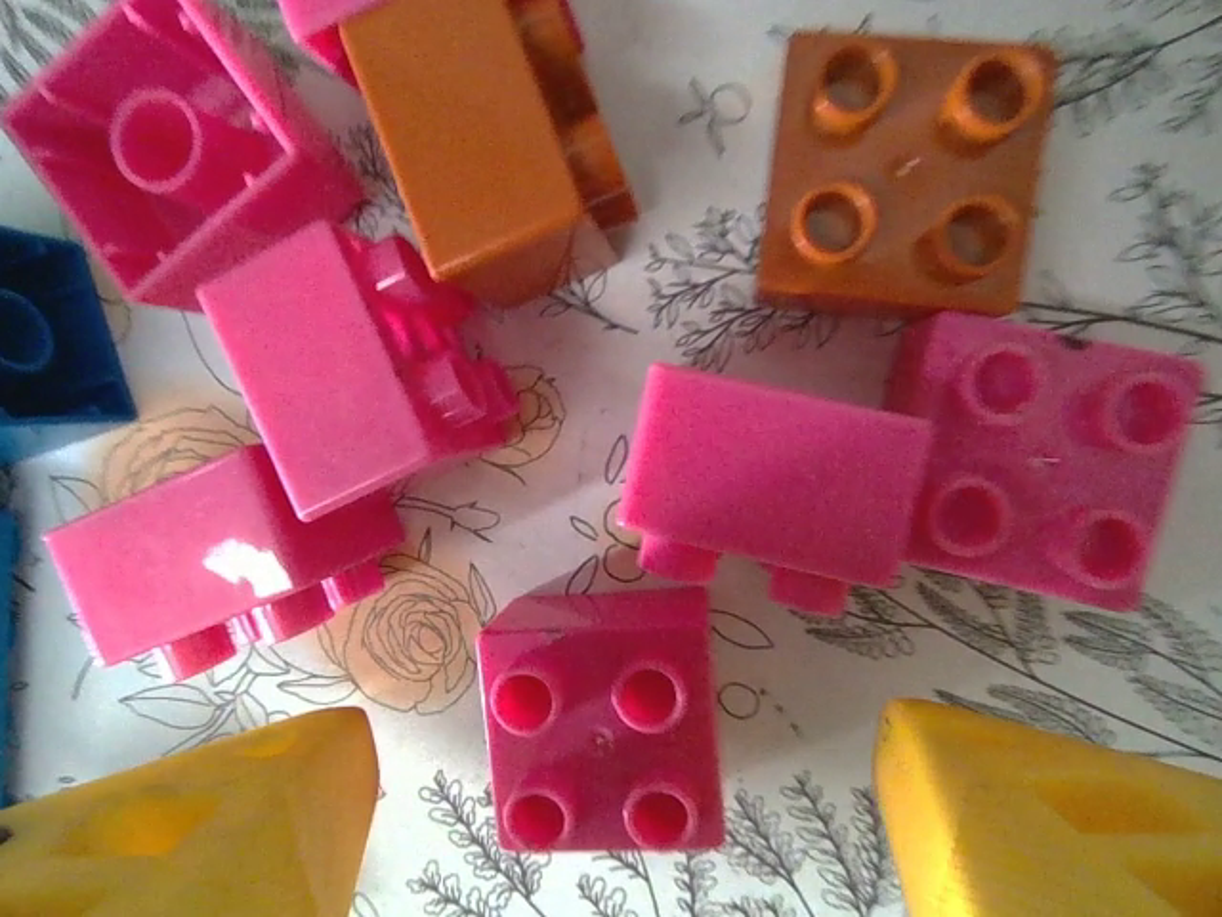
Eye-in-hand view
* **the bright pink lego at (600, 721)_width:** 3.0cm
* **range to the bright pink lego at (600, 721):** 9.8cm
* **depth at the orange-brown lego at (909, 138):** 8.7cm
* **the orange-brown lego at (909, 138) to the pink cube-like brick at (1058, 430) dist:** 3.9cm
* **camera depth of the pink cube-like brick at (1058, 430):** 8.8cm
